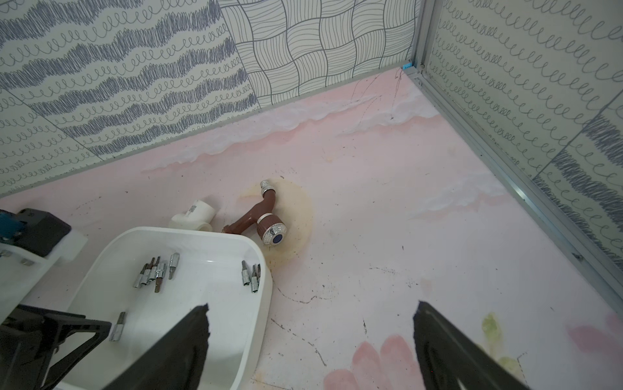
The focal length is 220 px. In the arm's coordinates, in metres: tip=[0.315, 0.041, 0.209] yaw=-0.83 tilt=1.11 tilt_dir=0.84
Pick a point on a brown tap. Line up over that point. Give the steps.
Brown tap: pixel (271, 228)
Going straight down, the gripper lands at: (341, 344)
Gap right in the image: about -0.083 m
Gap up in the image: about 0.122 m
Image right, in the arm's axes = (cos(yaw), sin(yaw)) = (cos(-0.83), sin(-0.83)) = (0.675, -0.738)
Image up, in the arm's axes = (-sin(yaw), cos(yaw)) = (0.738, 0.675)
Move = gap right * image right + gap up * image up = -0.083 * (0.675, -0.738) + 0.122 * (0.738, 0.675) = (0.034, 0.144) m
Target = tip + move = (0.315, 0.041) + (0.034, 0.144) = (0.349, 0.185) m
Length of the move = sqrt(0.034^2 + 0.144^2) = 0.148 m
Lined up before moving (within 0.02 m)? 0.148 >= 0.02, so no
